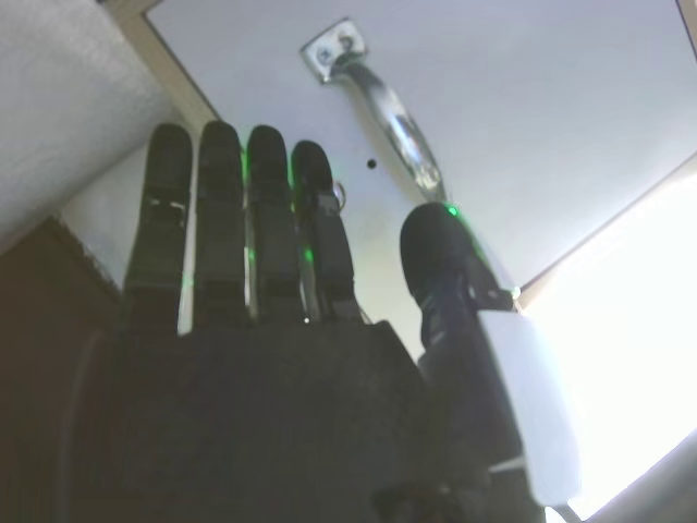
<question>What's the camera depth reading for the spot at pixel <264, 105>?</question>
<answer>About 0.176m.</answer>
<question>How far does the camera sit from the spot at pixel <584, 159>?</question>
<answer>About 0.208m.</answer>
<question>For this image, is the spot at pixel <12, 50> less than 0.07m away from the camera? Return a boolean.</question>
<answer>False</answer>
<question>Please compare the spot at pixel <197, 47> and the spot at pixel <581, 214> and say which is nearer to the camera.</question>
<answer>The spot at pixel <197, 47>.</answer>
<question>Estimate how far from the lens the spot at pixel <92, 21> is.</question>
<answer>About 0.166m.</answer>
